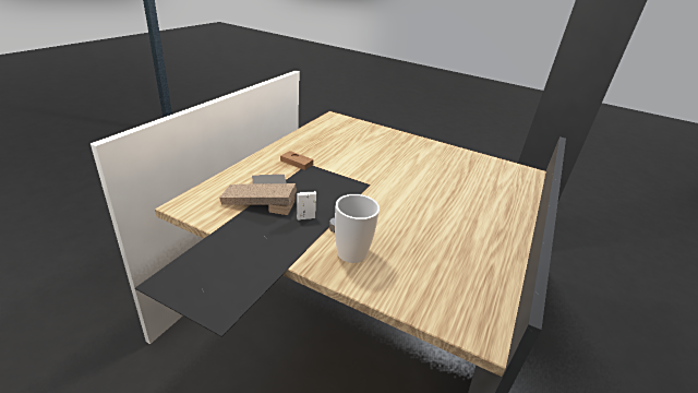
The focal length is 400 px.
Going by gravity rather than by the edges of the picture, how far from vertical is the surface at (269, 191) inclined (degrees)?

79°.

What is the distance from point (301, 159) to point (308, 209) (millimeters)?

296 millimetres.

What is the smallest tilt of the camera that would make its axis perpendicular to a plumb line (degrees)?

32°.

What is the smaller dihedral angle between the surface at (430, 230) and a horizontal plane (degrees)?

0°.

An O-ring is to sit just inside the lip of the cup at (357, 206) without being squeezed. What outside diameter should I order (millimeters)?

89 millimetres.

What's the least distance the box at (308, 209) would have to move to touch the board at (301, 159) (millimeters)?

250 millimetres.

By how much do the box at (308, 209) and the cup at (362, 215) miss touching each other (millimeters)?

112 millimetres.

